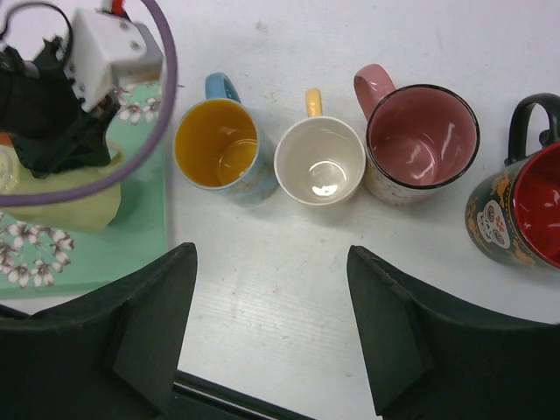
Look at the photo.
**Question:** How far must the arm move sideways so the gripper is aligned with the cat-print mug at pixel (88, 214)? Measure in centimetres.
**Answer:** 21 left

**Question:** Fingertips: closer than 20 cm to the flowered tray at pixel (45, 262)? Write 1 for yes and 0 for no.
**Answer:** 0

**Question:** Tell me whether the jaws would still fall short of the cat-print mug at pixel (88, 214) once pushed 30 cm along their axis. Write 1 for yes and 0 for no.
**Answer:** 0

